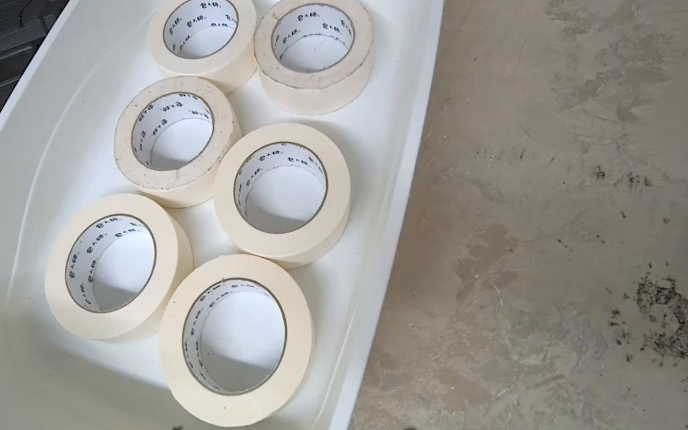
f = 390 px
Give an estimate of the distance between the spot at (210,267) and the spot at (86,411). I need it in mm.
146 millimeters
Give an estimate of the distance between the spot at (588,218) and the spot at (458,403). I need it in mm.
181 millimeters
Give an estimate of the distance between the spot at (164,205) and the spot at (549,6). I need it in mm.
431 millimeters
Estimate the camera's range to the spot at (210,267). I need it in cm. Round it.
30 centimeters
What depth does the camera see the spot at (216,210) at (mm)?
320 millimeters
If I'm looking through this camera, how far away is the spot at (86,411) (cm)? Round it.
28 centimeters
